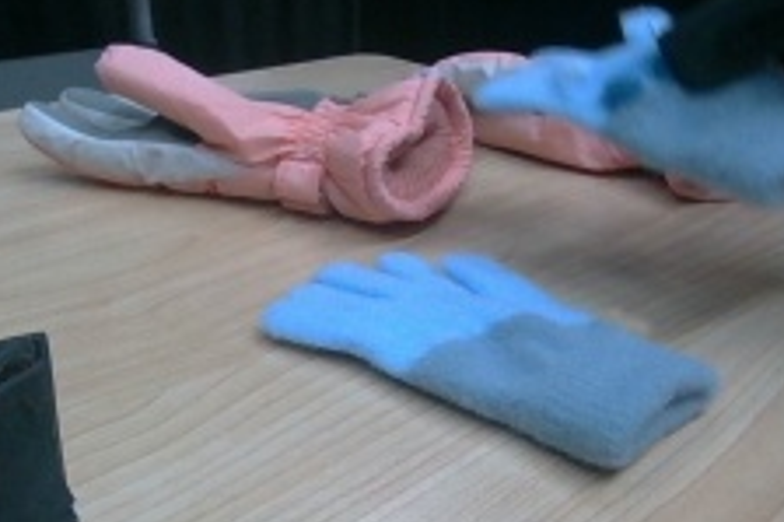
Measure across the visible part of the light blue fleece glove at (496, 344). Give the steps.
Physical size ≈ 12.9 cm
Edge pixels: (319, 273), (686, 421)
Size in the image = √((686 - 319)² + (421 - 273)²) = 396 px
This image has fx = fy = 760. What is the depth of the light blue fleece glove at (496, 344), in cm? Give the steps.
Depth = focal length · physical size / size in the image = 760 · 12.9 / 396 = 24.8 cm
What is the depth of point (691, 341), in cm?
25.5
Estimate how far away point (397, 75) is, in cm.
58.2
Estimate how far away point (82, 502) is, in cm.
18.6
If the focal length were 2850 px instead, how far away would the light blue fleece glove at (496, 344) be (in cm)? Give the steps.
Depth = focal length · physical size / size in the image = 2850 · 12.9 / 396 = 92.8 cm
